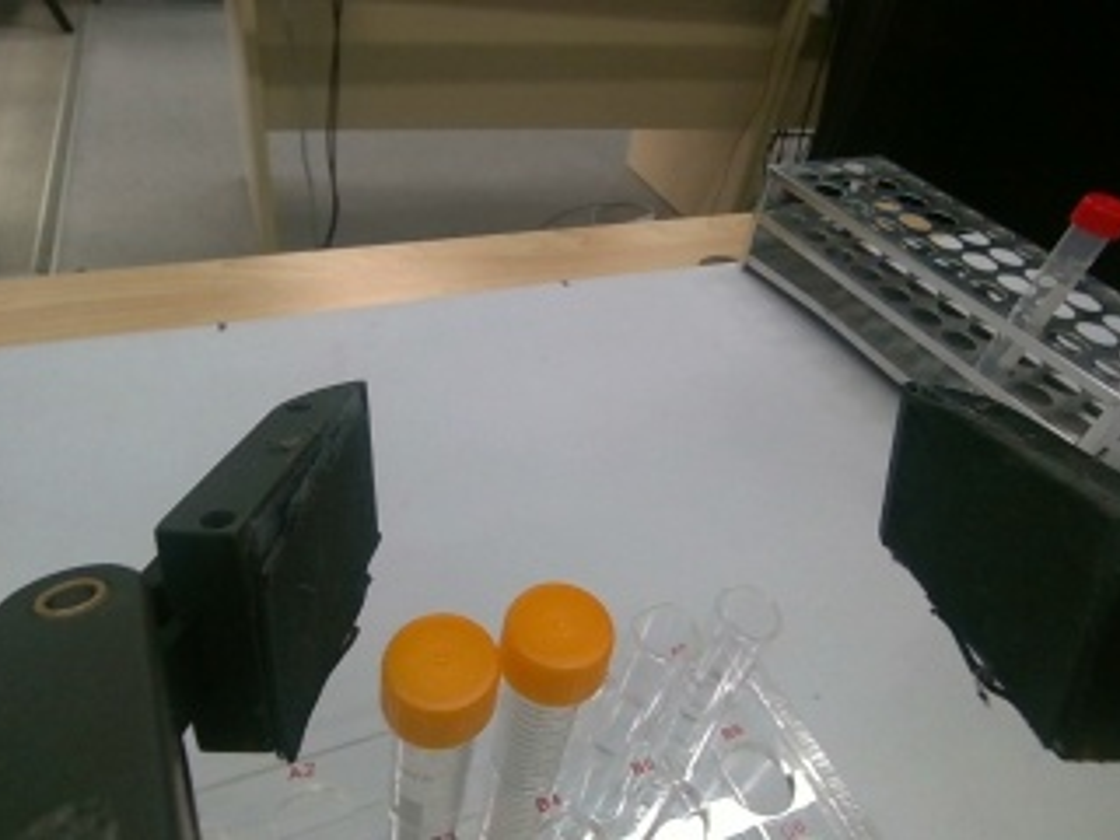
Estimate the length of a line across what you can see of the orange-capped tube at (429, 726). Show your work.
True size ≈ 1.6 cm
Opposite edges: (390, 726), (484, 726)
Size in pixels = 484 − 390 = 94 px
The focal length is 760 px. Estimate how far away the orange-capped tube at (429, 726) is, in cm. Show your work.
Distance = focal length × true size ÷ size in pixels = 760 × 1.6 ÷ 94 = 12.9 cm
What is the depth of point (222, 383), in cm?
35.9
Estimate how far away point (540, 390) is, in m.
0.39
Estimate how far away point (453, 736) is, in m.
0.13
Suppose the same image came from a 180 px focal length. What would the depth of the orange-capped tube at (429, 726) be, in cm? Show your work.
Distance = focal length × true size ÷ size in pixels = 180 × 1.6 ÷ 94 = 3.1 cm
